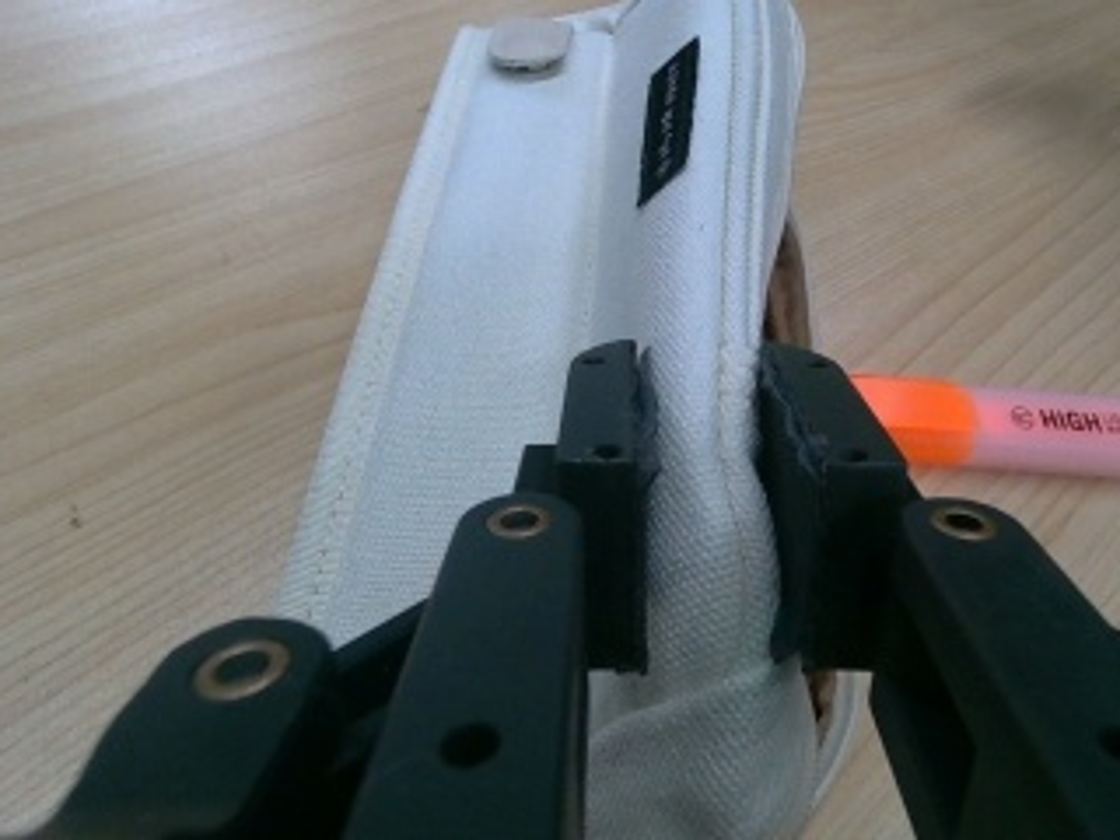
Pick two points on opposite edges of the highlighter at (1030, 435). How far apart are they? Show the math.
True size ≈ 2.3 cm
Endpoints: (1028, 471), (1034, 395)
Size in the image = √((1034 - 1028)² + (471 - 395)²) = 76 px
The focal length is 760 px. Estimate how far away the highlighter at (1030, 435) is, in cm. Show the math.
Distance from the camera = focal length × true size / size in the image = 760 × 2.3 / 76 = 23.0 cm
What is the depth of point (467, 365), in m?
0.192
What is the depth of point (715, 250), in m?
0.131
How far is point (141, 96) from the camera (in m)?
0.233
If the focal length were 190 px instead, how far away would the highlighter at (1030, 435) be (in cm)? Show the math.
Distance from the camera = focal length × true size / size in the image = 190 × 2.3 / 76 = 5.7 cm
